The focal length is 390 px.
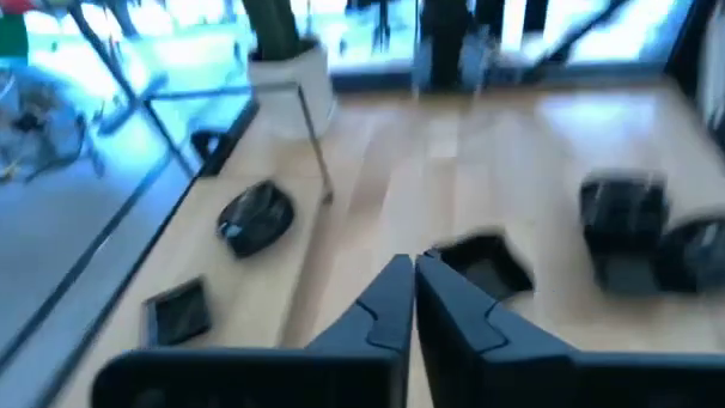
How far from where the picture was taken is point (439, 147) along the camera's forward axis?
0.604 m

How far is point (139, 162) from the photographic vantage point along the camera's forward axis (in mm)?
2253

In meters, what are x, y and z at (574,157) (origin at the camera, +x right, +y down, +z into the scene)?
(0.302, -0.066, 0.545)

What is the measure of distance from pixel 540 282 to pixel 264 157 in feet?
1.495

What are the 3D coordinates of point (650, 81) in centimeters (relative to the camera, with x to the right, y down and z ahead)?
(48.1, -20.4, 63.8)

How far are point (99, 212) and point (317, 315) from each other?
202.6cm

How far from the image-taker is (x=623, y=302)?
38.9cm

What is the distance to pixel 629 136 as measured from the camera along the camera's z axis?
55.9 centimetres

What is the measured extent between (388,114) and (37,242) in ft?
6.737

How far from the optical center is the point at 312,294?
17.71 inches

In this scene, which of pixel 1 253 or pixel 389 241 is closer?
pixel 389 241

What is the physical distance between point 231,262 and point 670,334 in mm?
455

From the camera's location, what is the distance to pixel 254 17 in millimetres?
550

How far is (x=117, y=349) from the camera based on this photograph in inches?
15.32

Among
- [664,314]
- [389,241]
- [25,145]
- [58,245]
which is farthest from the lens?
[25,145]

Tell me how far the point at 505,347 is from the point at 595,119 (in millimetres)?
660

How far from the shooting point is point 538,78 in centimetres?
67.8

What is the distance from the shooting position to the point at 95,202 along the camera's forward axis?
204.3cm

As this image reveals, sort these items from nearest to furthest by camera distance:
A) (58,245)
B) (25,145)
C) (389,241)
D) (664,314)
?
1. (664,314)
2. (389,241)
3. (58,245)
4. (25,145)

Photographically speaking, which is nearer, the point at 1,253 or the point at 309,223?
the point at 309,223

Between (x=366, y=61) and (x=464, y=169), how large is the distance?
0.373 m

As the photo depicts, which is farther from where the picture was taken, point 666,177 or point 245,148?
point 245,148

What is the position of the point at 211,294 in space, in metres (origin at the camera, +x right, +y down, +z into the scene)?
(-0.164, 0.099, 0.419)
